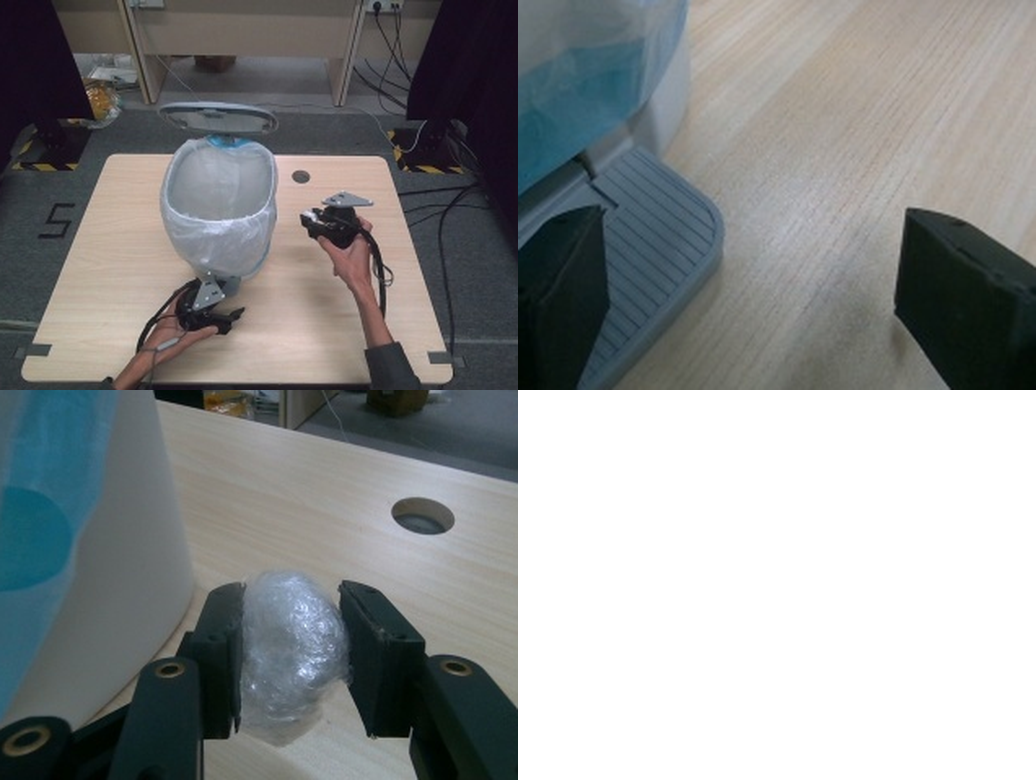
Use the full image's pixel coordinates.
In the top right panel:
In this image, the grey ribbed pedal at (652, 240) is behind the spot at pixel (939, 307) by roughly 0.03 meters.
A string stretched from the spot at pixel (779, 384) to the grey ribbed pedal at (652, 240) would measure 0.05 meters.
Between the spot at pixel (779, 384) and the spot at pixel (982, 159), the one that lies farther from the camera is the spot at pixel (982, 159).
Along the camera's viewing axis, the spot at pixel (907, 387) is 0.11 meters out.
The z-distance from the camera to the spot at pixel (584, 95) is 0.09 meters.
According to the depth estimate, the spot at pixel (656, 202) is 0.12 meters from the camera.
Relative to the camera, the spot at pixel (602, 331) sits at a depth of 0.10 meters.
